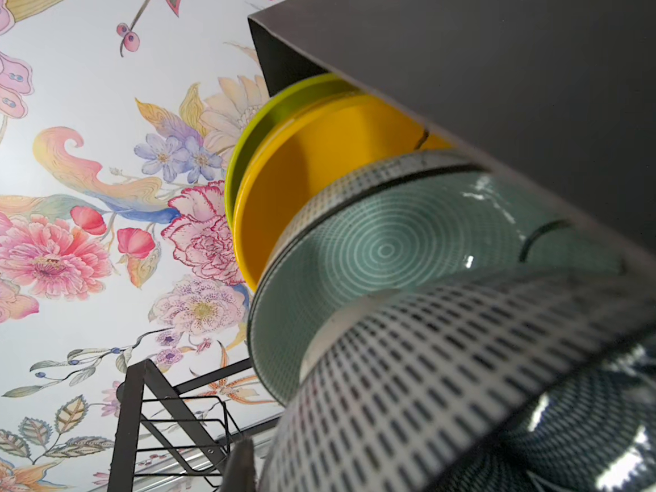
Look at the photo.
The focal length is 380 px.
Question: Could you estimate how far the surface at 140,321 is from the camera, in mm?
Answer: approx. 465 millimeters

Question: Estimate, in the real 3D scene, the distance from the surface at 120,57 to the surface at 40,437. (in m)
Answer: approx. 0.576 meters

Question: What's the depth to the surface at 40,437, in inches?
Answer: approx. 21.2 inches

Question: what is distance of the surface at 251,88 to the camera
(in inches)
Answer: approx. 13.1 inches

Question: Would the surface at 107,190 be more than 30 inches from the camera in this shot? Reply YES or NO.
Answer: NO

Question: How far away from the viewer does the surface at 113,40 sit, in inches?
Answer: approx. 10.7 inches

